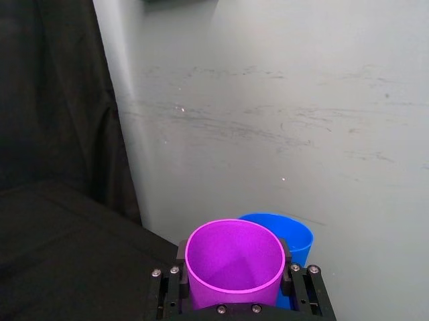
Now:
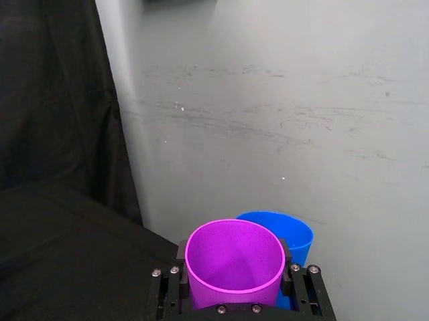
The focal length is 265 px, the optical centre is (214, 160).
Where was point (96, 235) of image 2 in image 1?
[96, 236]
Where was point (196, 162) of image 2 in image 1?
[196, 163]
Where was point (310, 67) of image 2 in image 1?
[310, 68]
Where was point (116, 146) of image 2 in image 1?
[116, 146]
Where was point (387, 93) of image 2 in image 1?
[387, 95]
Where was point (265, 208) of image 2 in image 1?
[265, 209]
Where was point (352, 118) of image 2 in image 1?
[352, 119]
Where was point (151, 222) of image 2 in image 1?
[150, 222]
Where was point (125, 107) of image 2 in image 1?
[125, 108]
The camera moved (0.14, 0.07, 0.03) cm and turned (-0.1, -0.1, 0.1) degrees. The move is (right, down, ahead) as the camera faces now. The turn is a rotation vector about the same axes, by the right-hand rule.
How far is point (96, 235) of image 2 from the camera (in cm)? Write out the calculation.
Same point in image 1: (96, 236)
Lens distortion: small
Without the rotation = (96, 236) rotated by (0.1, 0.1, -0.1) degrees = (97, 236)
Parallax in x = 97 - 96 = 1 px, too small to triangulate
Depth ~ 50.1 cm
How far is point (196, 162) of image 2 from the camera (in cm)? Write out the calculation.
Same point in image 1: (196, 163)
Lens distortion: small
Without the rotation = (196, 163) rotated by (0.1, 0.1, -0.1) degrees = (196, 163)
Parallax in y = 163 - 162 = 1 px, too small to triangulate
Depth ~ 80.4 cm
